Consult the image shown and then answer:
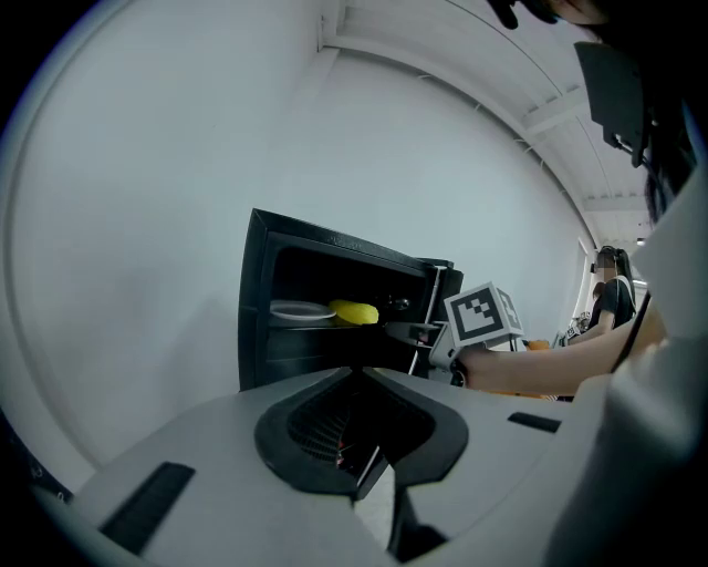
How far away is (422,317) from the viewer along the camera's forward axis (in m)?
0.36

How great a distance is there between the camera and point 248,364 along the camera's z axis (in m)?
0.18

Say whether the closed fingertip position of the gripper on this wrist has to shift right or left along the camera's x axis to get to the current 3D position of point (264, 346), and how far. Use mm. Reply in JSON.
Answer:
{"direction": "left", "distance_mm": 119}

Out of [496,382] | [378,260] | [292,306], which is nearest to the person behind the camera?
[496,382]

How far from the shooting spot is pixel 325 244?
0.20 metres

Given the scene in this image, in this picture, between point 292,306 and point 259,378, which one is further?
point 292,306

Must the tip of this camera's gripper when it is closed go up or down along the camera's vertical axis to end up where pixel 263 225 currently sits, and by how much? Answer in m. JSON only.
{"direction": "up", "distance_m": 0.114}

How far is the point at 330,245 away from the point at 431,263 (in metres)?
0.25

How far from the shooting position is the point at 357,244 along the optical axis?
231mm

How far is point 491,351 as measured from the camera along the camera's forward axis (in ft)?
0.53

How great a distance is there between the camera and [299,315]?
1.117 ft

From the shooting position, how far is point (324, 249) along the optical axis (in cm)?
20.5

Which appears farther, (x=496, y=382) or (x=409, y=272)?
(x=409, y=272)

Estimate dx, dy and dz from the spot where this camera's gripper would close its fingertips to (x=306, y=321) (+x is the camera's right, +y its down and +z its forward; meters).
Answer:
(-0.108, 0.029, 0.233)

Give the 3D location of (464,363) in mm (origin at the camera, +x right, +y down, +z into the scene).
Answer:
(139, 103, 178)

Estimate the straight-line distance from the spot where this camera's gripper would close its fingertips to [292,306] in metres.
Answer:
0.32

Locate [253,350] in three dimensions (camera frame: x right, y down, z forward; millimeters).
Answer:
(-122, 82, 178)

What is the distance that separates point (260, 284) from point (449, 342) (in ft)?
0.77

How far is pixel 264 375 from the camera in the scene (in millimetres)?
195

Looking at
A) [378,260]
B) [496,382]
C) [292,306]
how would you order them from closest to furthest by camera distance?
[496,382] → [378,260] → [292,306]

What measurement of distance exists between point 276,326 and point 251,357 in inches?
4.79

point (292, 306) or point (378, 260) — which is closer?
point (378, 260)

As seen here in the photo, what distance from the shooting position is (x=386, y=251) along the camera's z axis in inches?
10.50

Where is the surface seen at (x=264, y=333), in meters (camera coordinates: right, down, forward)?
(-0.108, 0.062, 0.184)

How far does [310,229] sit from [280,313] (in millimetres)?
205

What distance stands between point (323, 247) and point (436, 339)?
0.637 feet

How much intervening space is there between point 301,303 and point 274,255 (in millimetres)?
259
